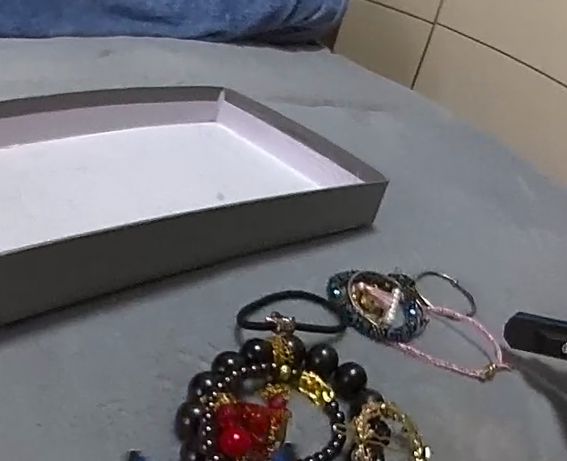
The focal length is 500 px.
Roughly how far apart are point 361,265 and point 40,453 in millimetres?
220

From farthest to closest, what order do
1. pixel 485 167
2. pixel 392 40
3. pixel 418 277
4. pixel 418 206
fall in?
pixel 392 40
pixel 485 167
pixel 418 206
pixel 418 277

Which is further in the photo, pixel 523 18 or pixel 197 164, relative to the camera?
pixel 523 18

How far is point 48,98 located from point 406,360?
0.299 meters

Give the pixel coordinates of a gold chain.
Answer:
[387, 451]

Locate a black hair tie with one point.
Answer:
(294, 314)

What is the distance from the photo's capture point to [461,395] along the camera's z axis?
22.6 cm

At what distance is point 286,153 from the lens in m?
0.414

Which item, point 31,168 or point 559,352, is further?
point 31,168

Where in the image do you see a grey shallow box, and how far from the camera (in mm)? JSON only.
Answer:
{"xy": [133, 261], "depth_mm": 212}

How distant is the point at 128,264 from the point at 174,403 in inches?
2.71

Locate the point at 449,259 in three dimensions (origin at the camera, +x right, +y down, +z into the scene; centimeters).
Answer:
(12.4, 1.7, 36.0)

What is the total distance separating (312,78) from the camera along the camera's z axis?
853 millimetres

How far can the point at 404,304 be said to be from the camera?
0.912ft

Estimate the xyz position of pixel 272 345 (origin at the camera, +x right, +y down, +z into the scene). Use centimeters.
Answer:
(-0.4, 4.7, 20.2)

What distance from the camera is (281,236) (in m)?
0.287

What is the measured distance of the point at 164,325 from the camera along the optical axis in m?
0.209

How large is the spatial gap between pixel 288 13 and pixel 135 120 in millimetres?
776

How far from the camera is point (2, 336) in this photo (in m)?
0.175

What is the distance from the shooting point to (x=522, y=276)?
0.386 metres
